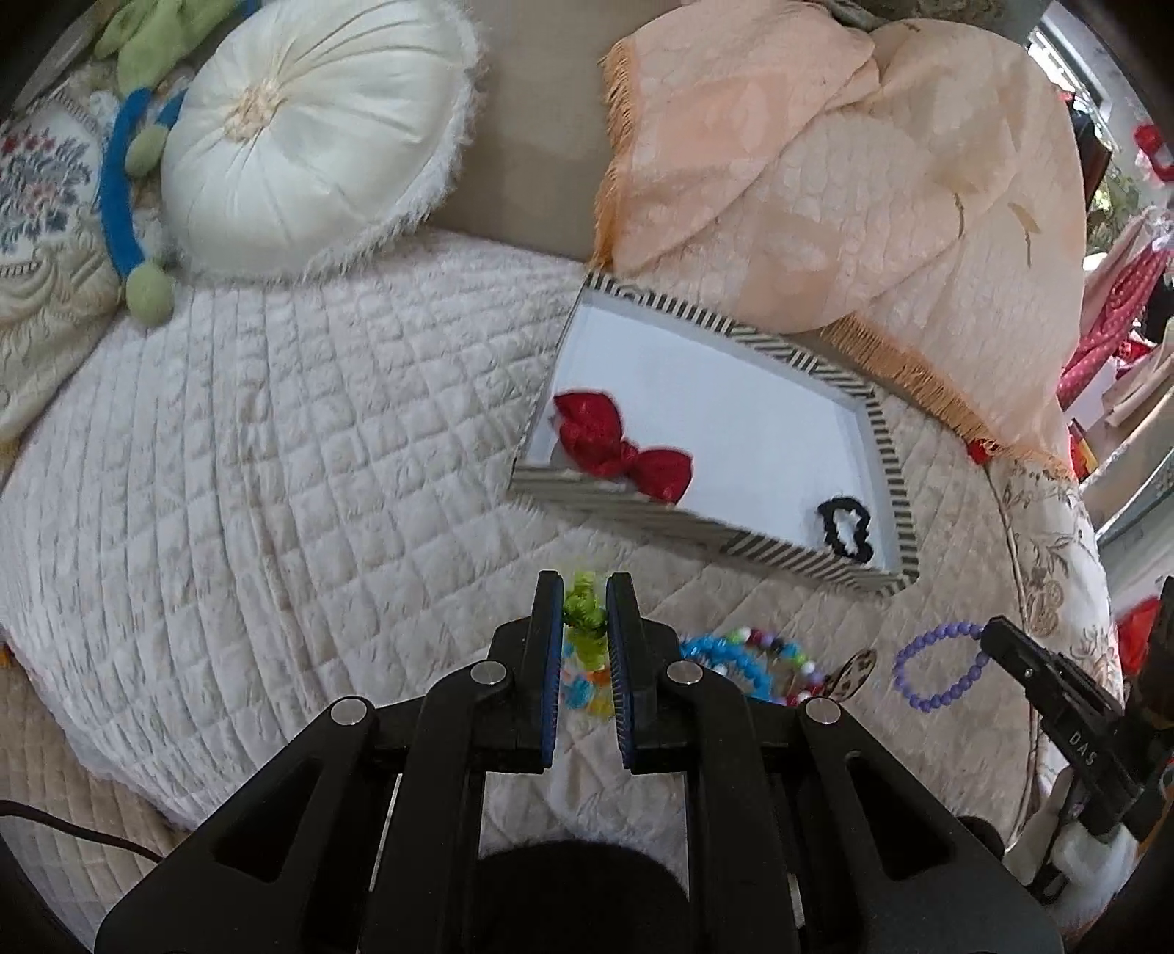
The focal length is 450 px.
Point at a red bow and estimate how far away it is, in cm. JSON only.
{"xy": [593, 442], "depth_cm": 28.4}
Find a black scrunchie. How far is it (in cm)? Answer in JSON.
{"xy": [850, 505], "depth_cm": 33.5}
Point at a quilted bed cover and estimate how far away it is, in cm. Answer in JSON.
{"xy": [258, 514], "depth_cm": 23.1}
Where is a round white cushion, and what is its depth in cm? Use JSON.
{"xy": [315, 137], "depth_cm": 26.1}
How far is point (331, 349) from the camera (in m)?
0.318
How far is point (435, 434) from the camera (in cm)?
30.0
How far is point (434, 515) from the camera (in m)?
0.266
